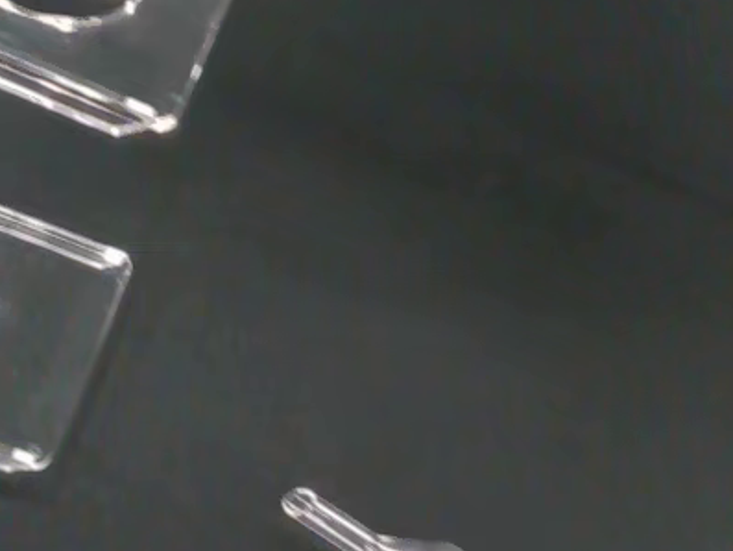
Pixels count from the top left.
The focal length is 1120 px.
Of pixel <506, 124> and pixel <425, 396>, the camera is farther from pixel <506, 124>.
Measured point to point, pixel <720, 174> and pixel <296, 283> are 28 centimetres apart.
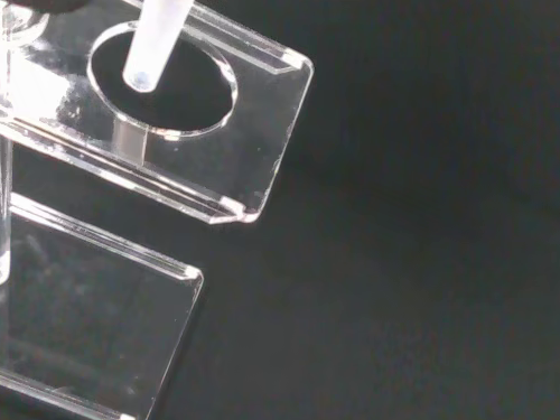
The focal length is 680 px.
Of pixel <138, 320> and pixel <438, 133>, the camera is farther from pixel <438, 133>.
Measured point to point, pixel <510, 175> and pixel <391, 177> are 11 centimetres apart.
